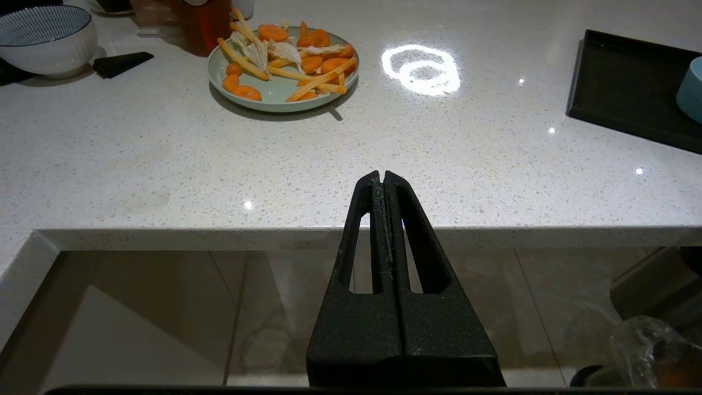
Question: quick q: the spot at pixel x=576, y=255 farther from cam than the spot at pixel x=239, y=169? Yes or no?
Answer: yes

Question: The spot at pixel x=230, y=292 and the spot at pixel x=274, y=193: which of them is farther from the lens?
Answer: the spot at pixel x=230, y=292

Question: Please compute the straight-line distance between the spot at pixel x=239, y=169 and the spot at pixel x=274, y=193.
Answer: 5.1 cm

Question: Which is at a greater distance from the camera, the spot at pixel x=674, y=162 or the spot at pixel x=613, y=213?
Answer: the spot at pixel x=674, y=162

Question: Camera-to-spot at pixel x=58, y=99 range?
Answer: 43.5 cm

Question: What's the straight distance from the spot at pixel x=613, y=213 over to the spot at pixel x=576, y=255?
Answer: 115.4 cm

